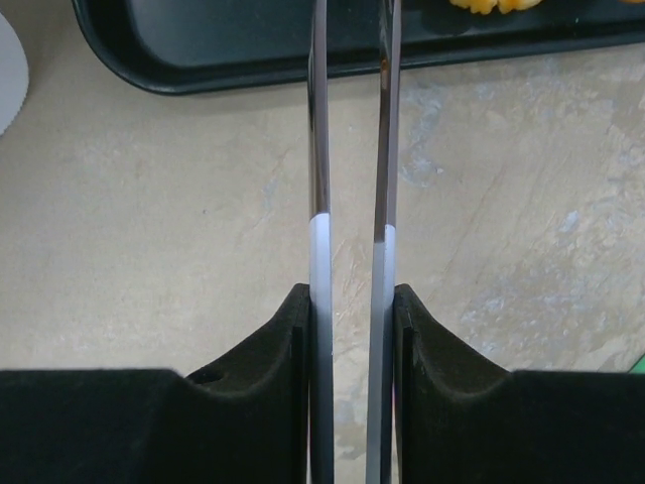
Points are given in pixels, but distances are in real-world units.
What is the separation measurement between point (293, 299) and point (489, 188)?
17.5 cm

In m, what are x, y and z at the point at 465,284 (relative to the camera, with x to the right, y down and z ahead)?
(0.090, 0.027, 0.268)

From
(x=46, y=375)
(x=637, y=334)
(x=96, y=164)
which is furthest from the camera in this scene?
(x=637, y=334)

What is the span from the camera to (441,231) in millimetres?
259

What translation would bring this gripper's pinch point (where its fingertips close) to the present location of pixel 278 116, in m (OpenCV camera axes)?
(-0.034, -0.085, 0.089)

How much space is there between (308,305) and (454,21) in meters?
0.189

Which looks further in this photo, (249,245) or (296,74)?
(249,245)

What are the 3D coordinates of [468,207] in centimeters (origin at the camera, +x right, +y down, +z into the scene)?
(8.8, -2.1, 25.7)

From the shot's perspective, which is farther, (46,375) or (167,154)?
(167,154)

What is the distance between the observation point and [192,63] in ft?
0.741

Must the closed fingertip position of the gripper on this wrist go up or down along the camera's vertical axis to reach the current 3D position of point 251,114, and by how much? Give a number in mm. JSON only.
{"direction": "up", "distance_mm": 86}

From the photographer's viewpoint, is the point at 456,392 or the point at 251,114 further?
the point at 251,114

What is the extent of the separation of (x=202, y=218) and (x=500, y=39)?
189 millimetres

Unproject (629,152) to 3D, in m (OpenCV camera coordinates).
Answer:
(0.193, -0.056, 0.257)

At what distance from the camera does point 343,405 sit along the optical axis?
0.281 metres

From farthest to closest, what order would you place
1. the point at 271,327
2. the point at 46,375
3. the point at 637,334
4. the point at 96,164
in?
the point at 637,334, the point at 96,164, the point at 271,327, the point at 46,375

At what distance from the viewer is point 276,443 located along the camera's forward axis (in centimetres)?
7.3

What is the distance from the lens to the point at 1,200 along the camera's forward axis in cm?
23.7

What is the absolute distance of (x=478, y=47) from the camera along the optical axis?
0.218m

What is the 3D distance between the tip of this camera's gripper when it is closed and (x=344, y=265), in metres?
0.110

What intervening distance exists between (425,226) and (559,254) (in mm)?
94

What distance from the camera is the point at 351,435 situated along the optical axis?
286 millimetres

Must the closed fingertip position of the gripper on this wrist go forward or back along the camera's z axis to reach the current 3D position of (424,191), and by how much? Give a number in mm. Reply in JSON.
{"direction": "forward", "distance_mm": 104}

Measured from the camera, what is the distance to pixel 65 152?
0.767ft

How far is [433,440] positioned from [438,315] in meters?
0.214

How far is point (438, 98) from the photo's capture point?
0.241 m

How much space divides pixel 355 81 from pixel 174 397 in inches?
8.76
